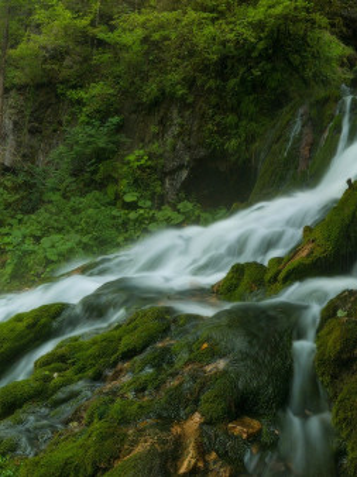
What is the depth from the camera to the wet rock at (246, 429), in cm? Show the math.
Edges: (229, 422), (260, 432)
Actual span across the view: about 25.9 cm
Span in the image = sqrt((260 - 229)^2 + (432 - 422)^2) = 33 px
Focal length: about 460 px
Distance = focal length * actual span / span in the image = 460 * 25.9 / 33 = 361.0 cm
